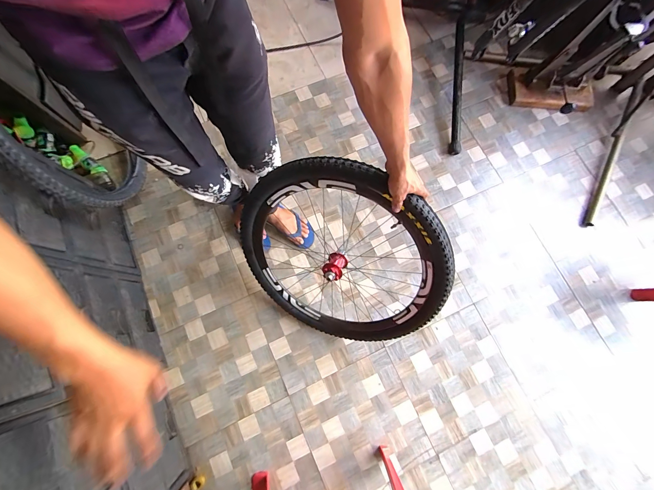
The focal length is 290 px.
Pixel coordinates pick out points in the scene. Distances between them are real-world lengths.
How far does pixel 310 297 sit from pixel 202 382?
49.9cm

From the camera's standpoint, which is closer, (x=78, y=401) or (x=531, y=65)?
(x=78, y=401)

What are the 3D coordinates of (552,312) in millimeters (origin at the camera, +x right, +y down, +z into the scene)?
(893, 267, 1136)

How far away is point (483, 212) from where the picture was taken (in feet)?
4.056

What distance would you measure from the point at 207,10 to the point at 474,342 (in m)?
1.244

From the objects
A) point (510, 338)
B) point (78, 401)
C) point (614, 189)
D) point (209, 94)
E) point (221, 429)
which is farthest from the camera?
point (614, 189)

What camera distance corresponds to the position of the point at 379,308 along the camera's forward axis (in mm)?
1124

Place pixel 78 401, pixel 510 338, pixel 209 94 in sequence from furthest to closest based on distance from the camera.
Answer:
pixel 510 338
pixel 209 94
pixel 78 401

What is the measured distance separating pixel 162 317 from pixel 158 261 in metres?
0.221

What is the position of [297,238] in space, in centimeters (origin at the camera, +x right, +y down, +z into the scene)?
(-12.1, -2.7, 116.4)

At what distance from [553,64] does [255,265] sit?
1.464 metres

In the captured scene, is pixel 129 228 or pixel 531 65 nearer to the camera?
pixel 129 228

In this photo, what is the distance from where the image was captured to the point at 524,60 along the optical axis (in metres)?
1.356

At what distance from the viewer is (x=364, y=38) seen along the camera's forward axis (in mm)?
328

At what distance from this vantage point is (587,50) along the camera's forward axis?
1.227 meters

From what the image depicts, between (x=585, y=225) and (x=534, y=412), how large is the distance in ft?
2.582

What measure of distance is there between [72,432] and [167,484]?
0.708m

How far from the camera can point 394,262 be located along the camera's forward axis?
3.858 ft

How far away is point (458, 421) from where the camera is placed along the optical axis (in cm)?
103.7

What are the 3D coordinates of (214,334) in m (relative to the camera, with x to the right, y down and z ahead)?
(-0.433, 0.343, 1.103)

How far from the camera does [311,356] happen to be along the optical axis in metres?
1.085

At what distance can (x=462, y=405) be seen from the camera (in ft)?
3.437
